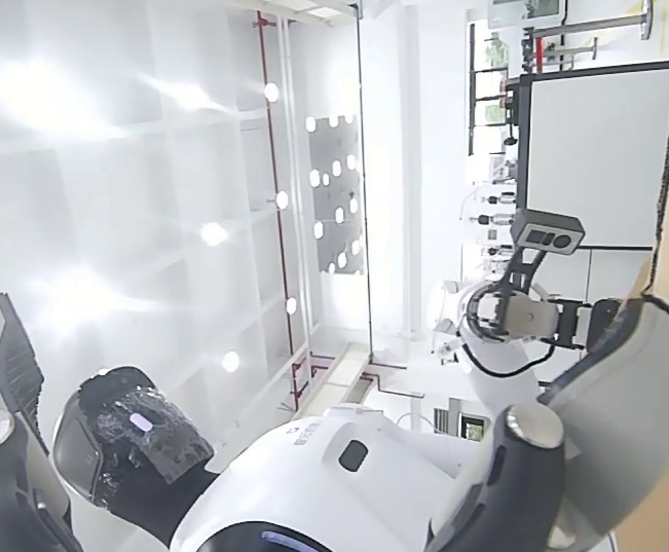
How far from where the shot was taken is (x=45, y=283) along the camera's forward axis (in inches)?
133.56

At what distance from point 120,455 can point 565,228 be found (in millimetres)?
610

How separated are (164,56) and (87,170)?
136.9 cm

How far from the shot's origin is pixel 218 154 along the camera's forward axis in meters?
4.863

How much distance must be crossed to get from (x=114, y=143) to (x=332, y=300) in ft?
11.841

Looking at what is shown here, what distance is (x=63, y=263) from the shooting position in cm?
350.1

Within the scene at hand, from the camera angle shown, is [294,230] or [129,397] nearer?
[129,397]

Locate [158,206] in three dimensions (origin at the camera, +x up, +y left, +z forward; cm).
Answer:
(53.7, 155.0, 425.3)

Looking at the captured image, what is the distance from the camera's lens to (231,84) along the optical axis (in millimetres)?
4962

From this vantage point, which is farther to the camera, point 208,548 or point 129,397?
point 129,397

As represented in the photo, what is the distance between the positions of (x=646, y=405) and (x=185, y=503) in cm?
66.9

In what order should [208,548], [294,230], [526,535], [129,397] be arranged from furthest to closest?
[294,230], [129,397], [208,548], [526,535]

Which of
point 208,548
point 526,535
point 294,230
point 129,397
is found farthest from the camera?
point 294,230

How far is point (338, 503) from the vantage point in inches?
21.49

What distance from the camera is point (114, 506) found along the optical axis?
666mm

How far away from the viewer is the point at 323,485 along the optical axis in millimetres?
560

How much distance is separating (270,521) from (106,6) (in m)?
4.347

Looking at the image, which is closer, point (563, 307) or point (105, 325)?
point (563, 307)

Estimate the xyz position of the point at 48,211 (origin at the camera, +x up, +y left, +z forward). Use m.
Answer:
(0.411, 2.085, 3.381)

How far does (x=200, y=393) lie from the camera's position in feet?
15.663

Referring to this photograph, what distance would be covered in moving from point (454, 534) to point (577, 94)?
1079mm

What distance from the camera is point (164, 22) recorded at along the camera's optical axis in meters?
4.214

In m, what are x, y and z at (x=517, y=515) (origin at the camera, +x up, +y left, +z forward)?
(-0.034, -0.025, 0.077)
